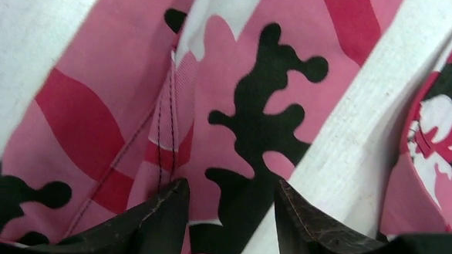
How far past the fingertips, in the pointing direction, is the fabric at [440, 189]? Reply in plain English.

Counting only the direction the gripper points, the fabric at [440, 189] is ahead of the jaw tips by 5.1 cm.

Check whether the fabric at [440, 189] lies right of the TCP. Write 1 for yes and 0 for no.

1

